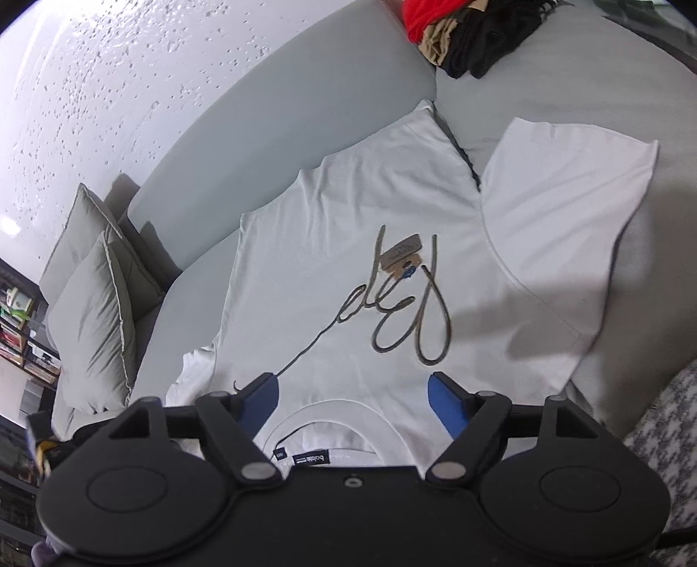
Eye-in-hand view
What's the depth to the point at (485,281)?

0.253 m from the camera.

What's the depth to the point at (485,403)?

0.089 m from the camera.

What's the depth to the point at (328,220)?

0.464 m from the camera.

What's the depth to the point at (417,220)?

0.350 m from the camera.

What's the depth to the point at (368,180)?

0.457 m from the camera.

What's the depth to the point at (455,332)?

0.245 m from the camera.

